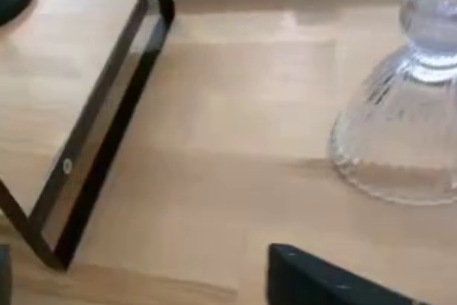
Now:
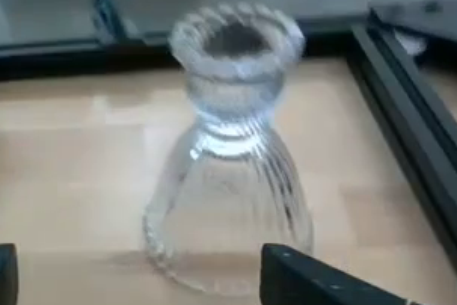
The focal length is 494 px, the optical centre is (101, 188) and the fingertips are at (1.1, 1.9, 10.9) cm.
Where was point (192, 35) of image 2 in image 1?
out of view
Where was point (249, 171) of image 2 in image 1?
[448, 97]
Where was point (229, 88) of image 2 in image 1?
[447, 23]
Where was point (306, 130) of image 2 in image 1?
out of view
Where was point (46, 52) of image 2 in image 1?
out of view
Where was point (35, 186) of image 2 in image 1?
[230, 96]
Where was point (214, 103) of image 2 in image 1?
[428, 35]
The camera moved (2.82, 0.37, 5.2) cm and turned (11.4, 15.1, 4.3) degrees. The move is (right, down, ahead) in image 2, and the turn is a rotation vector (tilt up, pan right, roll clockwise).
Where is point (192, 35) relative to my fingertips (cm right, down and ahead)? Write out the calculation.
Same point in image 1: out of view, so can't triangulate
Depth by eye ≈ 15.4 cm
Right of the camera = (x - centre x) · depth / focal length = (192 - 101) · 15.4 / 494 = 2.8 cm
Down from the camera = (y - centre y) · depth / focal length = (35 - 188) · 15.4 / 494 = -4.8 cm
Offset = (right, down, depth) - fingertips = (2.8, -4.8, 15.4) - (1.1, 1.9, 10.9) = (1.7, -6.7, 4.5) cm
Would the fingertips close on that exact spot? no
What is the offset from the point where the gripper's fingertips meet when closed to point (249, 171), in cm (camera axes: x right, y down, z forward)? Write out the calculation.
Same point in image 1: (448, 97)
Lens distortion: small, but the shift is too small to rely on once the turn is undone
Depth by eye ≈ 19.0 cm
Right of the camera = (x - centre x) · depth / focal length = (249 - 101) · 19.0 / 494 = 5.7 cm
Down from the camera = (y - centre y) · depth / focal length = (171 - 188) · 19.0 / 494 = -0.7 cm
Offset = (right, down, depth) - fingertips = (5.7, -0.7, 19.0) - (1.1, 1.9, 10.9) = (4.6, -2.6, 8.1) cm
Would the fingertips close on that exact spot? no
